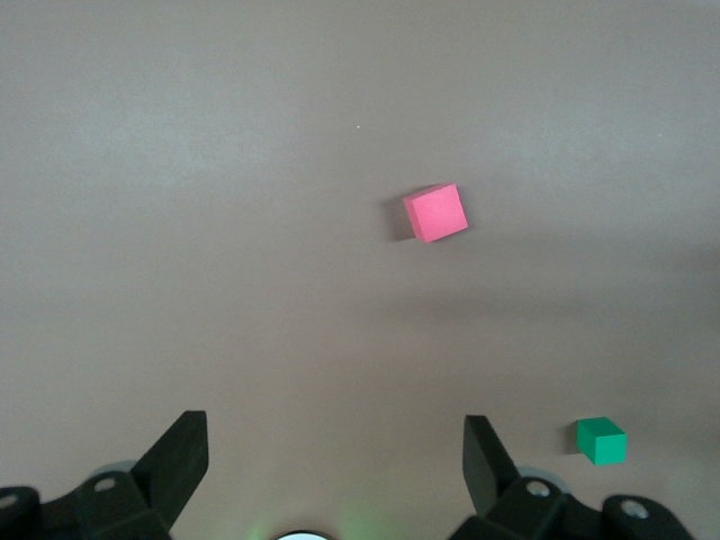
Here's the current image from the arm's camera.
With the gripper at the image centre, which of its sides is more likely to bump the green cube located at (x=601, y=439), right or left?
right

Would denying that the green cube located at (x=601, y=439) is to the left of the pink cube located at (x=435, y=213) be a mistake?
no

